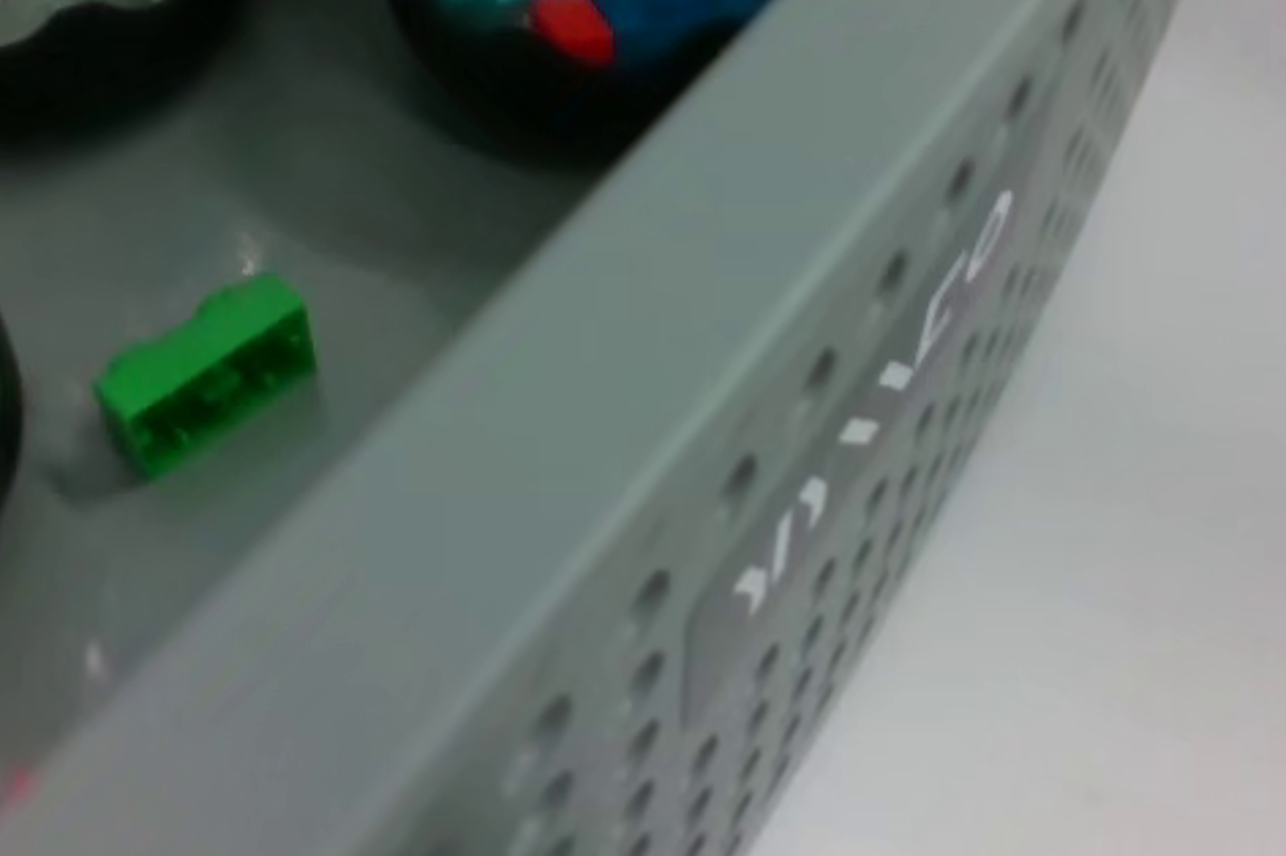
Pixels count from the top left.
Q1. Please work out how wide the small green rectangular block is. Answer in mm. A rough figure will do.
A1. 17 millimetres

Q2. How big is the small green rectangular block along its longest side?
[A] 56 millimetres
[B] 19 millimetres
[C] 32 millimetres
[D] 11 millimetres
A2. C

